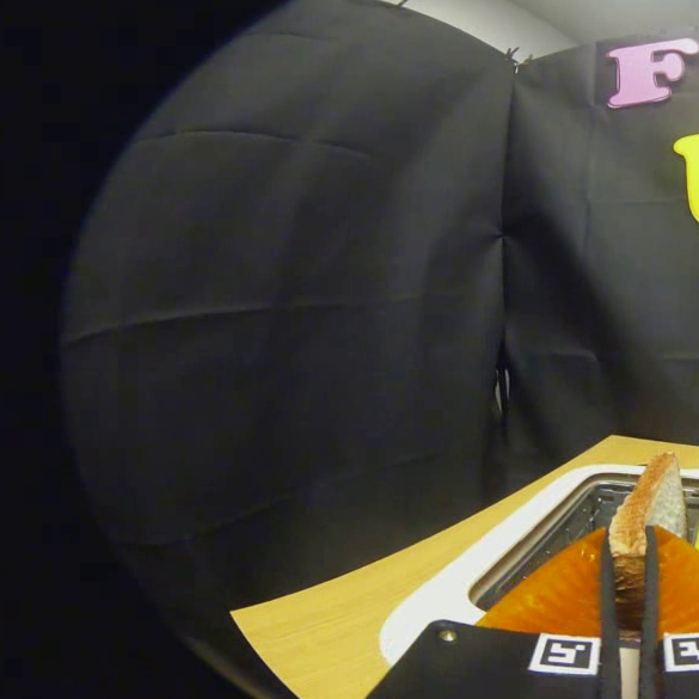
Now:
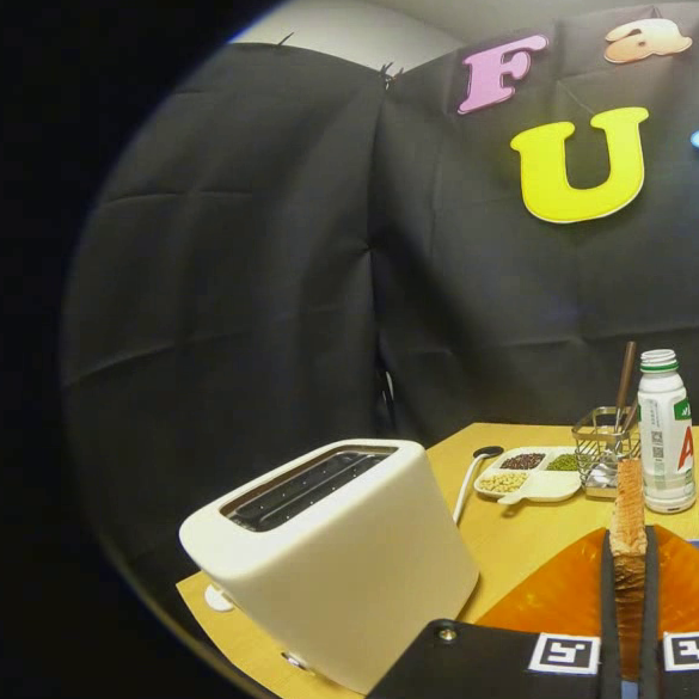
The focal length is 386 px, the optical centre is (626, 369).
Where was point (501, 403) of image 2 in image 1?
[648, 418]
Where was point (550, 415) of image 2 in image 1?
out of view
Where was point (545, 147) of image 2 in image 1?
out of view
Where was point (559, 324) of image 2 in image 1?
out of view
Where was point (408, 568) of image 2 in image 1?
out of view
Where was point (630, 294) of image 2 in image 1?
out of view
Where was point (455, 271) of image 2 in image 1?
[612, 273]
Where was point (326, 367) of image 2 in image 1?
[444, 360]
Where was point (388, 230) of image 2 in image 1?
[530, 218]
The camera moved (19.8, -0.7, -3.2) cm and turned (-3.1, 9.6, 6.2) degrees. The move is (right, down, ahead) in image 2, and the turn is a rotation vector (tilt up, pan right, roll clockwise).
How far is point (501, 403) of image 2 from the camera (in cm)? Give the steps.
Same point in image 1: (648, 418)
Lens distortion: too large to triangulate
Depth by eye ≈ 82.8 cm
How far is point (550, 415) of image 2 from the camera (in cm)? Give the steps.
Same point in image 1: out of view, so can't triangulate
Depth by eye ≈ 81.6 cm
